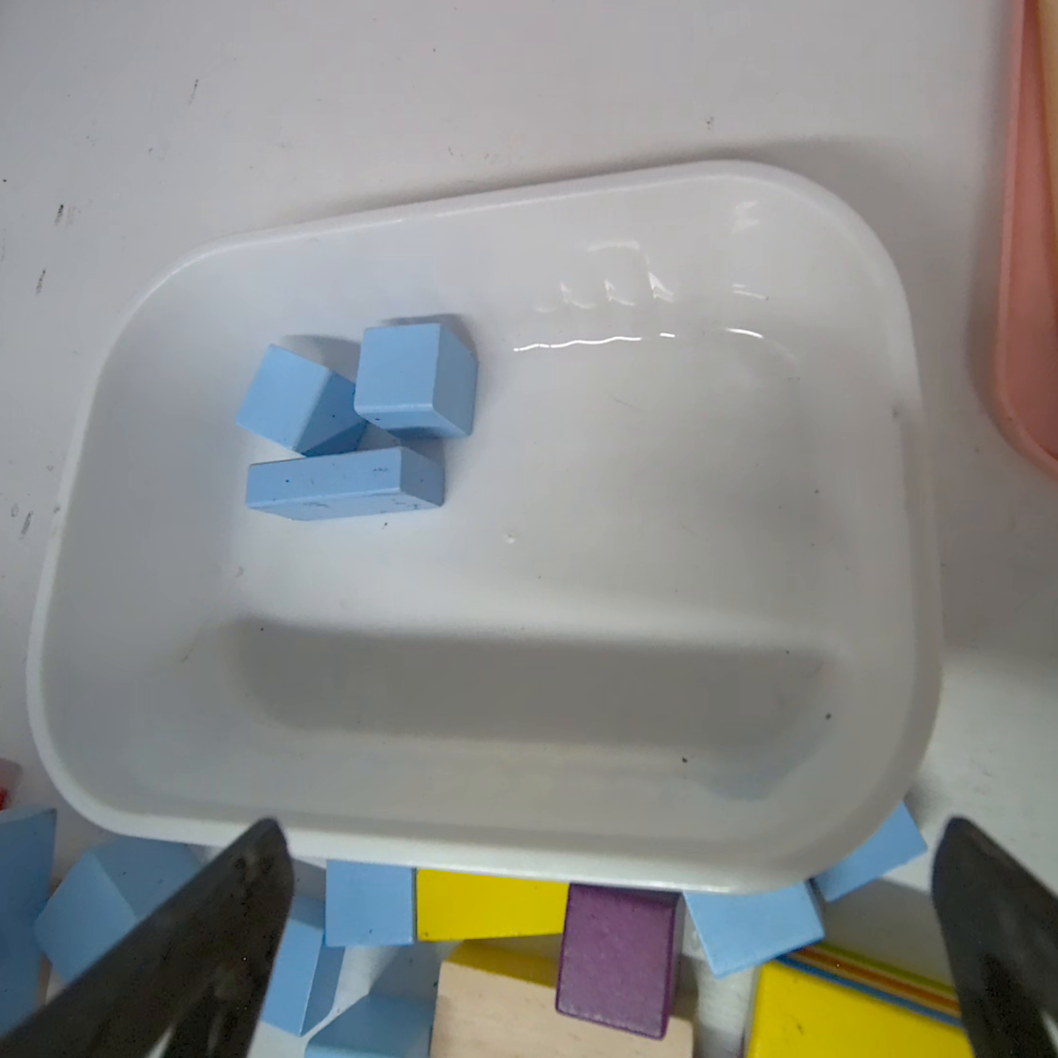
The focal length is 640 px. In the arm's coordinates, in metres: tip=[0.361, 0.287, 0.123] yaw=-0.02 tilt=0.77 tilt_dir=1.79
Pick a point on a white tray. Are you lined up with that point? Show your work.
White tray: pixel (905, 475)
Spot straight below the gripper: (692, 770)
Error right in the picture ≈ 0.056 m
Error up in the picture ≈ 0.065 m
Picture right, in the arm's axes = (cos(yaw), sin(yaw)) = (cos(-0.02), sin(-0.02)) = (1.000, -0.020)
Picture up, in the arm's axes = (-sin(yaw), cos(yaw)) = (0.020, 1.000)
Move = error right * picture right + error up * picture up = 0.056 * (1.000, -0.020) + 0.065 * (0.020, 1.000) = (0.057, 0.064) m
Goal = tip + move = (0.361, 0.287) + (0.057, 0.064) = (0.418, 0.351) m
Distance to move = sqrt(0.057^2 + 0.064^2) = 0.086 m
Lined up (within 0.02 m)? 0.086 >= 0.02, so no
